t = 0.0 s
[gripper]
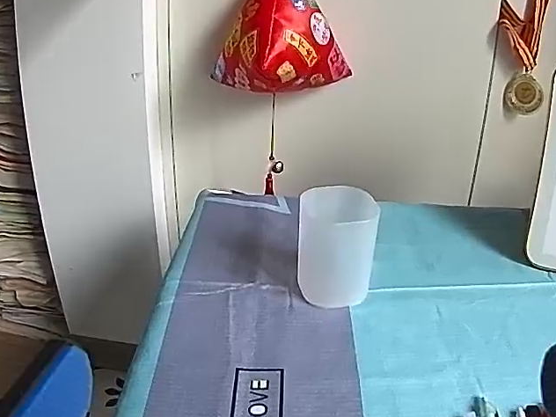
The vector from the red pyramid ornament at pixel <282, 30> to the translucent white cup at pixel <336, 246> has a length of 33.4 cm.
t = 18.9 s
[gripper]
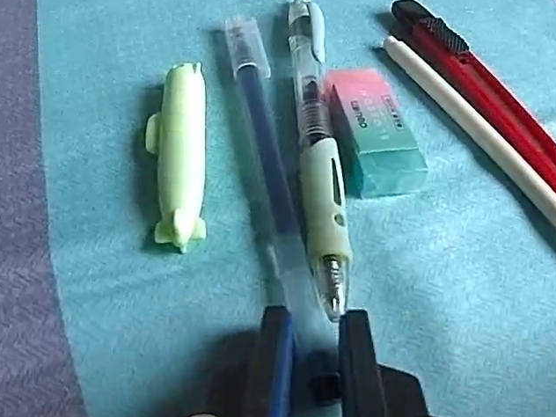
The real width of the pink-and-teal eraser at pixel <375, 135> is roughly 2.2 cm.
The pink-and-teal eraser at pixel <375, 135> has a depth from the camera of 15.8 cm.
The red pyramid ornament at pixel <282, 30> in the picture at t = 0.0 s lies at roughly 67.7 cm from the camera.
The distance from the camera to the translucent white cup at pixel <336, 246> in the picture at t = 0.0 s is 47.3 cm.
